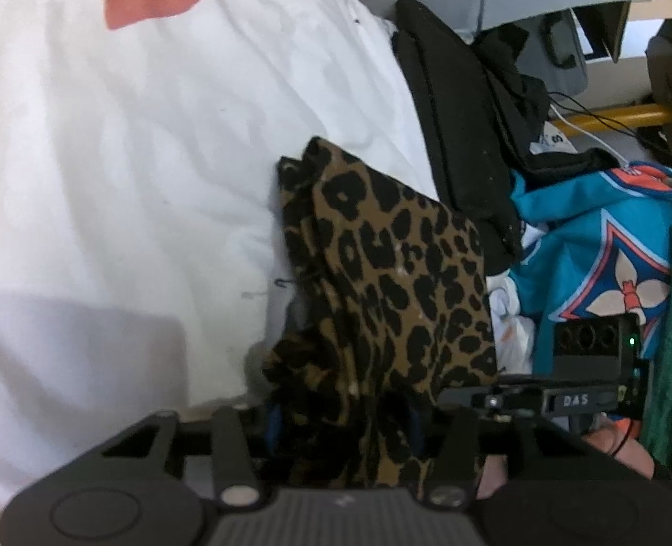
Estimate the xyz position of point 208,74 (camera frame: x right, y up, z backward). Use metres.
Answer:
(-0.059, 0.093, -0.137)

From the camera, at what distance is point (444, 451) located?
0.235 feet

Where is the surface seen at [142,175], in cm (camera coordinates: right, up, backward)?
(-7.0, 3.7, -11.2)

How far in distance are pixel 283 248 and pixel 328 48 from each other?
0.146 meters

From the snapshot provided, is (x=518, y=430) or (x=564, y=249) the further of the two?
(x=564, y=249)

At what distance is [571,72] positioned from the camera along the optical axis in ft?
1.871

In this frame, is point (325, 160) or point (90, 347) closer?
point (90, 347)

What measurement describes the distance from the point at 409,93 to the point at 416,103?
11 millimetres

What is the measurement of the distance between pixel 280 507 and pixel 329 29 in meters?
0.260

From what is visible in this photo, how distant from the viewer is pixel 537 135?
53.9cm

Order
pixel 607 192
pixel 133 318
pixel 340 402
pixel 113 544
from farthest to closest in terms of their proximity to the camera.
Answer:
pixel 607 192 → pixel 340 402 → pixel 133 318 → pixel 113 544

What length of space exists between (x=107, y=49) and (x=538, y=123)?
647 mm

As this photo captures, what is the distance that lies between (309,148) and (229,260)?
7.1cm

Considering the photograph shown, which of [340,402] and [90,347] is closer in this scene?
[90,347]

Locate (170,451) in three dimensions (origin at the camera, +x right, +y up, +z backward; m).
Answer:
(-0.041, -0.043, -0.072)

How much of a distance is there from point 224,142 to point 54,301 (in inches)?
3.74

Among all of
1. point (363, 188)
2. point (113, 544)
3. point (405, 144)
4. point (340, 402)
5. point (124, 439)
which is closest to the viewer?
point (113, 544)

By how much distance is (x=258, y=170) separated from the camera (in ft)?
0.506

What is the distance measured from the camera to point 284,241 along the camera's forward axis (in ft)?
0.521

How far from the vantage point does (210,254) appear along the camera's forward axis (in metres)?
0.130

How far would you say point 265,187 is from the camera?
0.156 m

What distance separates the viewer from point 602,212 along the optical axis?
355 mm

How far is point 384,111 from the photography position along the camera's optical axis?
0.242m
